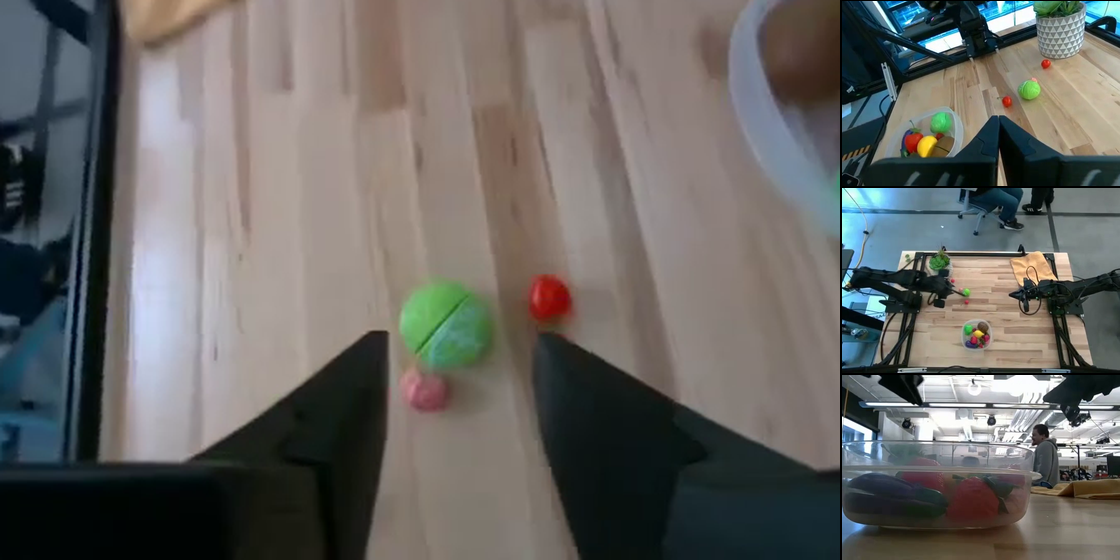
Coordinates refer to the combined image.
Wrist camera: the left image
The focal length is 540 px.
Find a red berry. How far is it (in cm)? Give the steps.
Pixel: (549, 296)
Edge pixels: (549, 275), (549, 323)
Apparent span = 323 - 275 = 48 px
Real span ~ 2.7 cm
Depth = focal length * real span / apparent span = 540 * 2.7 / 48 = 30.4 cm
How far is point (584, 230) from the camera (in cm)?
31.2
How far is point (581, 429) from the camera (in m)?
0.083
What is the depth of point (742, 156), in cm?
29.3
